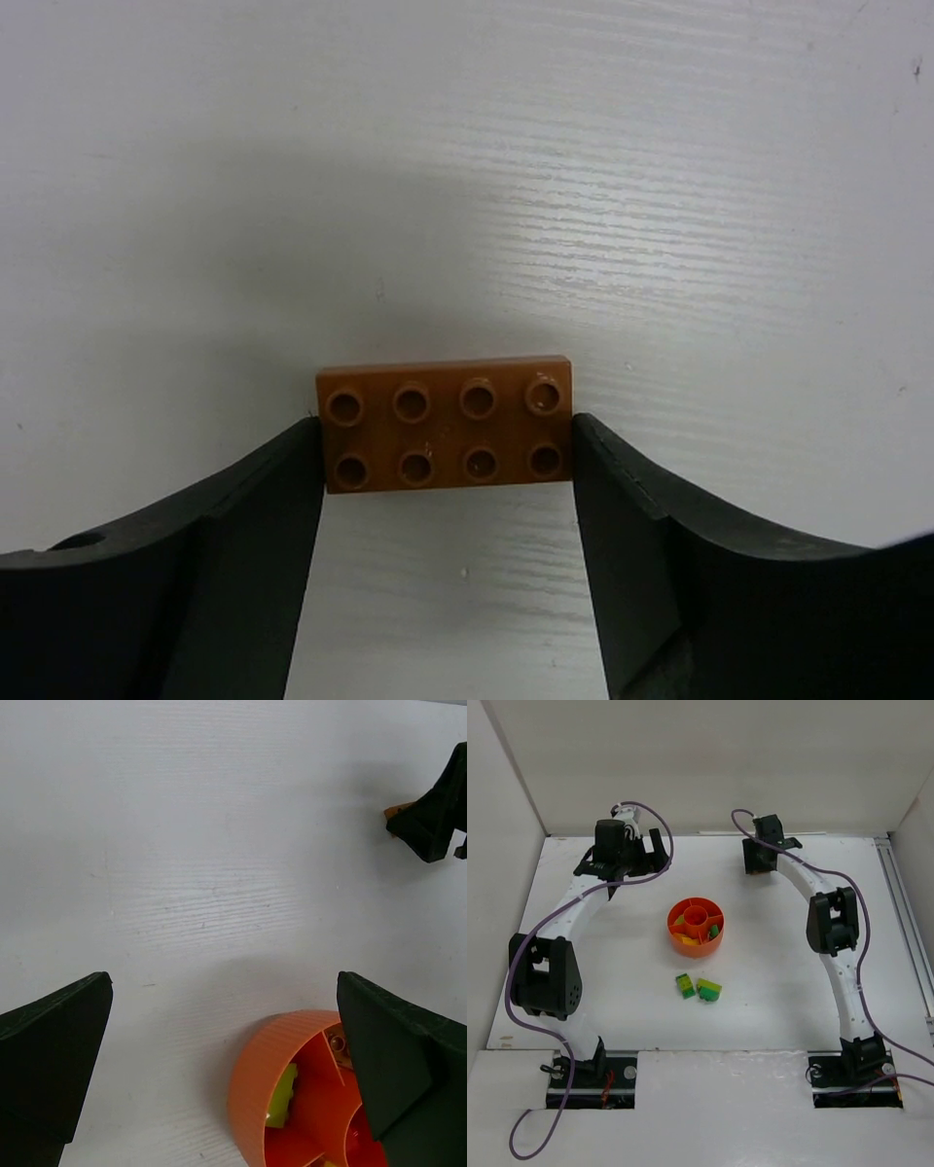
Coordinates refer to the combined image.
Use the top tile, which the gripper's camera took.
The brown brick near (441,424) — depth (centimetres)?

14.1cm.

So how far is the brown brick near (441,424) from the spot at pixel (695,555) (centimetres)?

8.2cm.

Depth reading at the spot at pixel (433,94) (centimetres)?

14.1cm.

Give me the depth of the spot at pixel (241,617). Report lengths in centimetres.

9.1cm.

